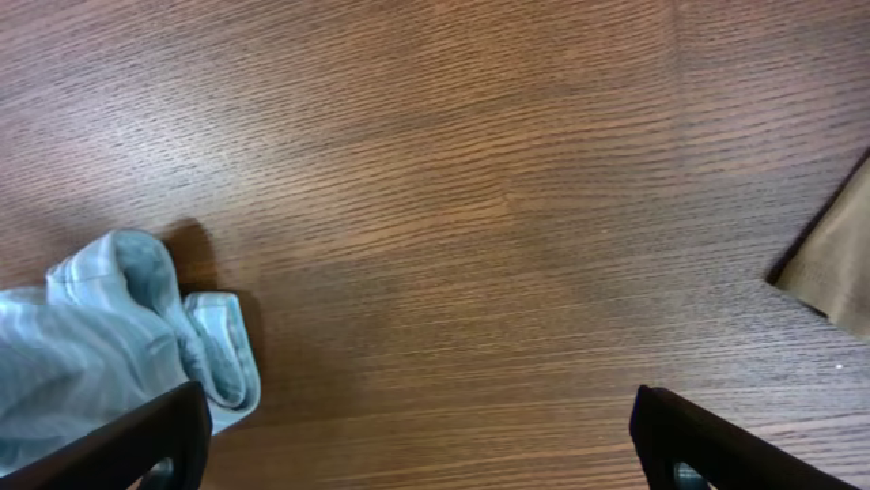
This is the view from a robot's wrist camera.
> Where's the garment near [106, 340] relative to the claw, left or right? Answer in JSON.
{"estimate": "left"}
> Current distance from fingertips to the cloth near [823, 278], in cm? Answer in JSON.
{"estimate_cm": 18.9}
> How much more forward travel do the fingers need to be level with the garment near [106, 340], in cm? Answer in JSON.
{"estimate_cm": 10.5}
